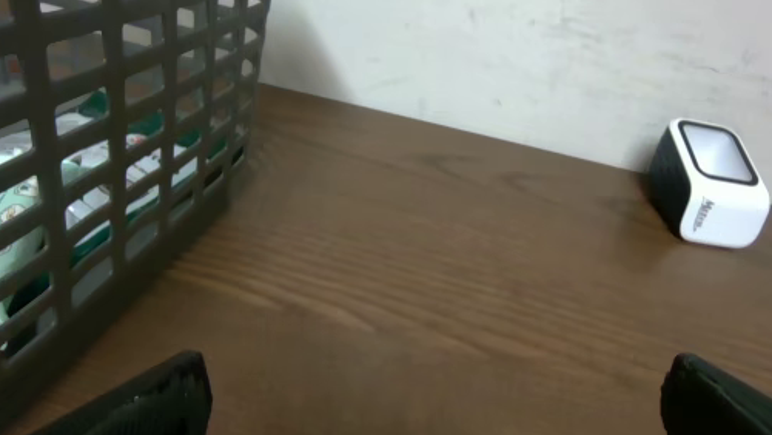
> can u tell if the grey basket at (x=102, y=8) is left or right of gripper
Left.
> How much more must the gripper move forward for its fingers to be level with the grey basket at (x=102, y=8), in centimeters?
13.2 centimeters.
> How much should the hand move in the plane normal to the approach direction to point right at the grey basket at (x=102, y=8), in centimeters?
12.9 centimeters left, 5.6 centimeters up.
